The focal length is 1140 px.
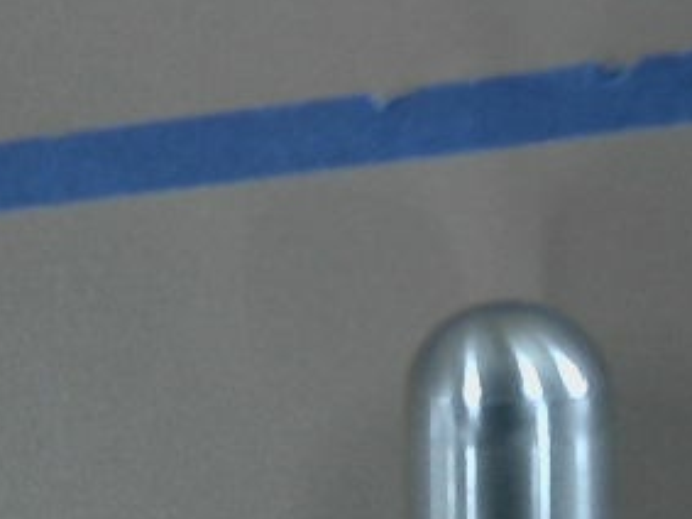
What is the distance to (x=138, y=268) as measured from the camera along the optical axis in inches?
6.54

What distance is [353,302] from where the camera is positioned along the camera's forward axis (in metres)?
0.16

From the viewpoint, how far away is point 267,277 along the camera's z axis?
164 millimetres

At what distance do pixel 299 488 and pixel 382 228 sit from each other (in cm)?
4.1

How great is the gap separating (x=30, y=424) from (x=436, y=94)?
77 millimetres

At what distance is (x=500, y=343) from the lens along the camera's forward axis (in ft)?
0.52

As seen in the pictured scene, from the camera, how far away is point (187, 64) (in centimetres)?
16.0

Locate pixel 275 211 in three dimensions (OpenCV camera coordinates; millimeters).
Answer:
(-10, -7, 162)

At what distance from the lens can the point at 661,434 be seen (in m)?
0.16

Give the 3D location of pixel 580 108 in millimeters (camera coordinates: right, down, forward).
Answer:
(32, -21, 154)

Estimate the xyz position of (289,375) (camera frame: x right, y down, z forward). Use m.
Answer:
(-0.008, 0.017, 0.166)

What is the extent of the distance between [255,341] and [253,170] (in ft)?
0.08

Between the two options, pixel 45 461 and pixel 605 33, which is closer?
pixel 605 33

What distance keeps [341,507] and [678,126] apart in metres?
0.07

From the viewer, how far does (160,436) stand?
0.17 meters

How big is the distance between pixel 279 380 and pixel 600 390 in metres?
0.05

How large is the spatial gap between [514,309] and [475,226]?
0.043 feet

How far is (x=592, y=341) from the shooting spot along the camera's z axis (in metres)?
0.16

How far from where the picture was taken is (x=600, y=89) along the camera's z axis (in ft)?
0.50
